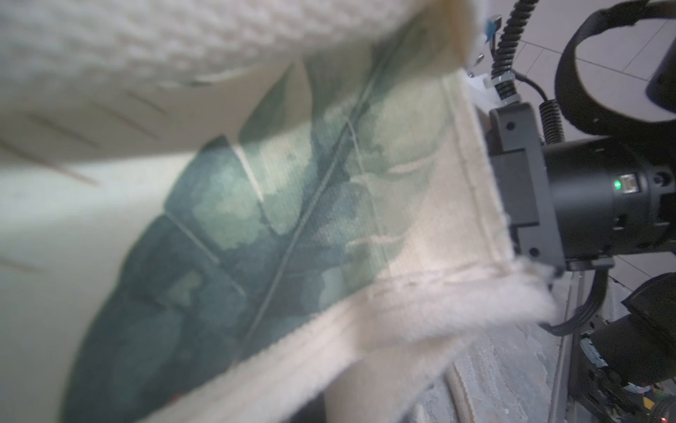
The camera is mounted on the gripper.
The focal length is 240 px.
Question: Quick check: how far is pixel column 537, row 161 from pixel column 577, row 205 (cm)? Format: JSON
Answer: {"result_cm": 2.5}

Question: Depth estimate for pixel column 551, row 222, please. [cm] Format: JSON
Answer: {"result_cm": 9.7}

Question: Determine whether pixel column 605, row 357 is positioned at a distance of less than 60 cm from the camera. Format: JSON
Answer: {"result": true}

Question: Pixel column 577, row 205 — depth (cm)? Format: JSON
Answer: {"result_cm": 9.9}

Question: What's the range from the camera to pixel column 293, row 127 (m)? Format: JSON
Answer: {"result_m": 0.068}

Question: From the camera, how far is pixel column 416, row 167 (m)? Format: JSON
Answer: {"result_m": 0.067}

